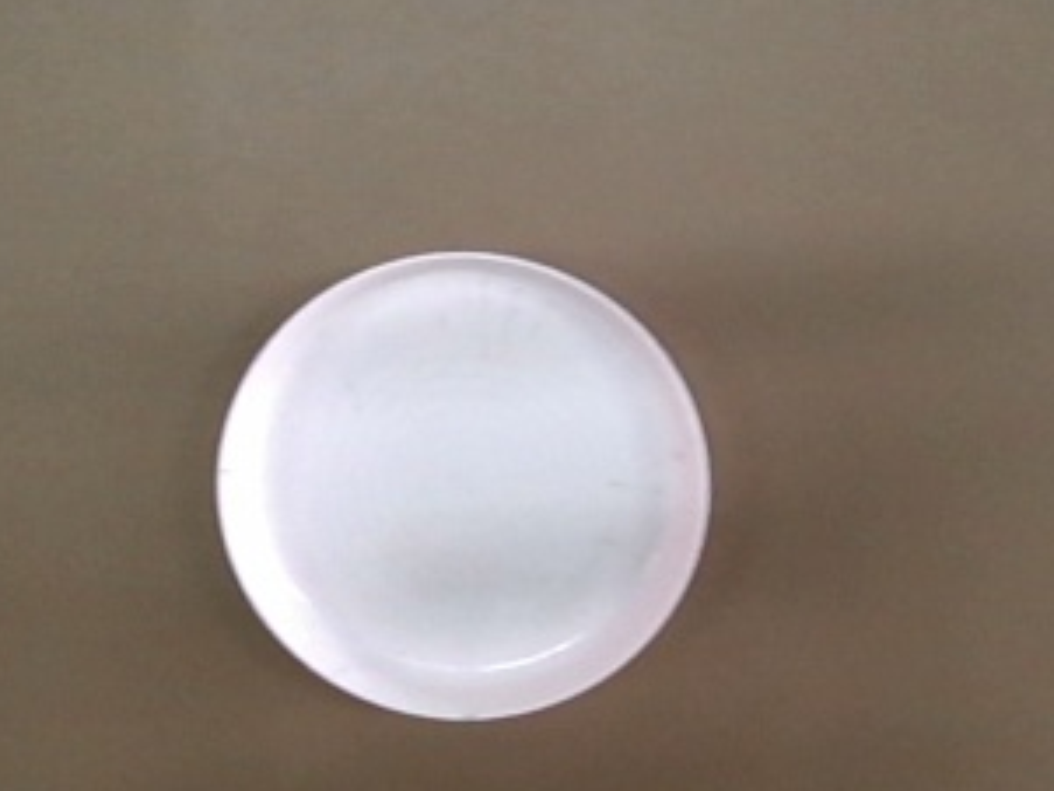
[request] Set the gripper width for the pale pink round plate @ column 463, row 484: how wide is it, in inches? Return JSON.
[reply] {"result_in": 7.4}
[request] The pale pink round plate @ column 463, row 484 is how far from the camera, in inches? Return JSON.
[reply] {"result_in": 20.8}
